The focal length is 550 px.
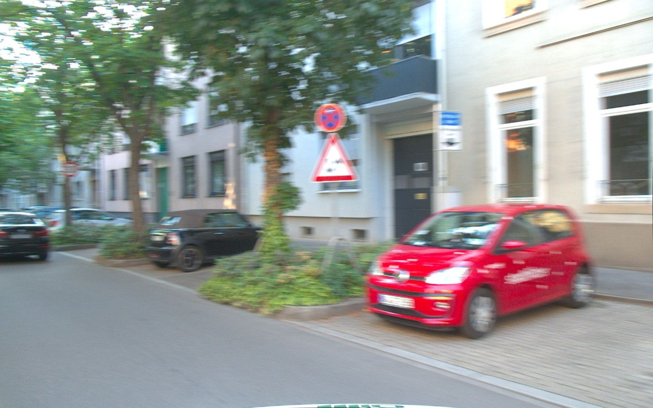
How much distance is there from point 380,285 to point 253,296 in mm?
2458

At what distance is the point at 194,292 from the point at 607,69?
354 inches

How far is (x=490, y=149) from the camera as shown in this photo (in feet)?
42.6

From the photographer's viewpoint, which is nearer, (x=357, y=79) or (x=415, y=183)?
(x=357, y=79)

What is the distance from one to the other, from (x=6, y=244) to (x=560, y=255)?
47.2ft

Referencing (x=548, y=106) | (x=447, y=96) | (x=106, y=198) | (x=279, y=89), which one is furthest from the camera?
(x=106, y=198)

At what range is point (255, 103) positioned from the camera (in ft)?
30.9

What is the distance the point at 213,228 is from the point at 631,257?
30.3 feet

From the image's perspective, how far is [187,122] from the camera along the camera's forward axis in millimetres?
27419

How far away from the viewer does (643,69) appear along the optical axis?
10.4 metres

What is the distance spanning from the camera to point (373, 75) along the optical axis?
15.2m

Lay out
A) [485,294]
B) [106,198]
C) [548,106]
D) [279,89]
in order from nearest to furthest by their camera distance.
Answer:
[485,294] → [279,89] → [548,106] → [106,198]

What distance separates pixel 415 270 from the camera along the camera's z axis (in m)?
6.53

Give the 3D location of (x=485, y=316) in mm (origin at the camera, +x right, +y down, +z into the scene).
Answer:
(1758, 1258, 6270)

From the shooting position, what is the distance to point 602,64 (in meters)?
10.9

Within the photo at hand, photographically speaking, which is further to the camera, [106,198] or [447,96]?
[106,198]

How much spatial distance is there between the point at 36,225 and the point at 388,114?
10704mm

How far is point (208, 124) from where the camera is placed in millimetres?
25466

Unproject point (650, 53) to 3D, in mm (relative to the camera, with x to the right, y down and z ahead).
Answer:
(5885, -2586, 10141)

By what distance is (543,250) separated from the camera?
7135 millimetres

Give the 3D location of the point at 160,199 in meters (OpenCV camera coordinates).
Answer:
(-9.78, -0.09, 31.25)

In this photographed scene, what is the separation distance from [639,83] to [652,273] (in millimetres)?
3427

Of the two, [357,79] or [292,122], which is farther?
[357,79]
